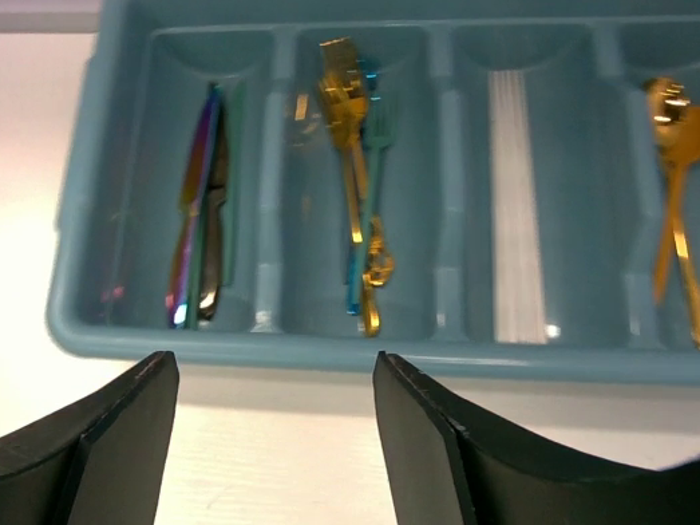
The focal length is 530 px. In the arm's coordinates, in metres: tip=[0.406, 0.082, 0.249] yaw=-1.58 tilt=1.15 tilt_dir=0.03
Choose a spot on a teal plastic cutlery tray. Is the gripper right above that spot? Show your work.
Teal plastic cutlery tray: at (578, 40)
Going straight down, the gripper lands at: (305, 417)
Error right in the picture ≈ 0.214 m
Error up in the picture ≈ 0.275 m
Picture right, in the arm's axes = (cos(yaw), sin(yaw)) = (cos(-1.58), sin(-1.58)) = (-0.009, -1.000)
Picture up, in the arm's axes = (-sin(yaw), cos(yaw)) = (1.000, -0.009)
Move = error right × picture right + error up × picture up = 0.214 × (-0.009, -1.000) + 0.275 × (1.000, -0.009) = (0.273, -0.216) m
Goal = tip + move = (0.406, 0.082) + (0.273, -0.216) = (0.679, -0.134) m
Distance to move = √(0.273² + (-0.216)²) = 0.348 m
Lined up (within 0.02 m)? 0.348 ≥ 0.02, so no
